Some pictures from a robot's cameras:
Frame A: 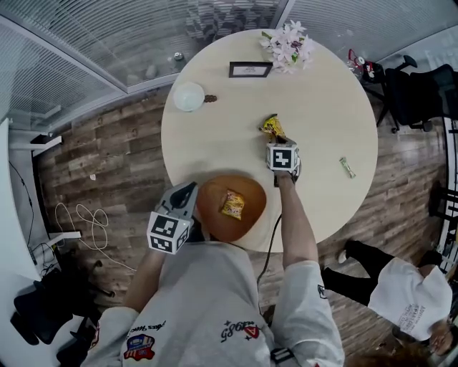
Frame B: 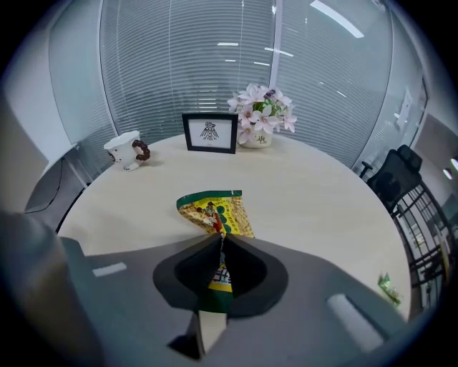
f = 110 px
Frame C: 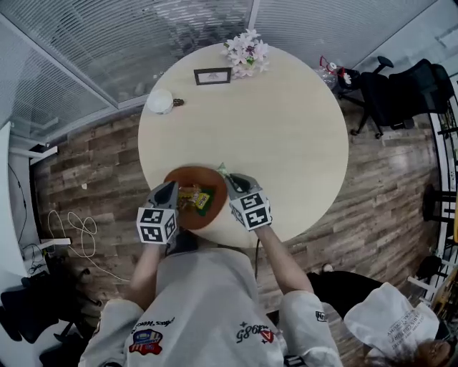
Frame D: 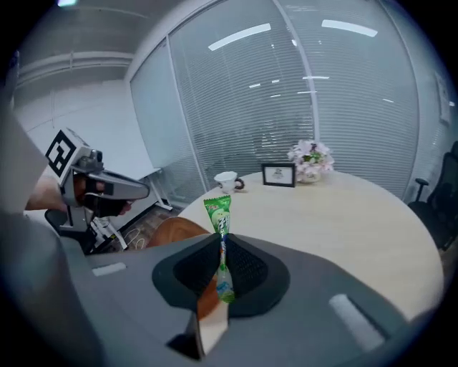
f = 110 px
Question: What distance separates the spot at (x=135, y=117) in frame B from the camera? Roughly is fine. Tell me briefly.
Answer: Around 53 cm.

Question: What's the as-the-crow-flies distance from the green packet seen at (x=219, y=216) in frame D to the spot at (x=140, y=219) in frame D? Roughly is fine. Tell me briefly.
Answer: Approximately 237 cm.

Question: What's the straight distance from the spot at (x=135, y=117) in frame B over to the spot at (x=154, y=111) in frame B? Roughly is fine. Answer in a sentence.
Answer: They're about 17 cm apart.

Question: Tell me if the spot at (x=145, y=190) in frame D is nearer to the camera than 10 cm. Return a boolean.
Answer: False

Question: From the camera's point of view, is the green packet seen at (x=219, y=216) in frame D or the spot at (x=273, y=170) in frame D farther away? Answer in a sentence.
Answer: My answer is the spot at (x=273, y=170) in frame D.

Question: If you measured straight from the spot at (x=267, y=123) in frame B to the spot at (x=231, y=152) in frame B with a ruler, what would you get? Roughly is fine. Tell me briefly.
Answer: Best guess: 13 cm.

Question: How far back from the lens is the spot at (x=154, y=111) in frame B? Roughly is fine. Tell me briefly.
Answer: Depth: 53 cm.

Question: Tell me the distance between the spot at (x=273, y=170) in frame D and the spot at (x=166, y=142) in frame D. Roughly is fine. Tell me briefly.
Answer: Around 132 cm.

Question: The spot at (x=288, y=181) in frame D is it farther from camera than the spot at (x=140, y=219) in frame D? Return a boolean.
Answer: False

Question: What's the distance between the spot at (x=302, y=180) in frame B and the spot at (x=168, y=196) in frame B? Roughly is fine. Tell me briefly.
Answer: Looks like 30 cm.

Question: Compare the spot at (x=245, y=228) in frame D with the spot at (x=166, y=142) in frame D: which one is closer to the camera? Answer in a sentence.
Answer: The spot at (x=245, y=228) in frame D is closer to the camera.

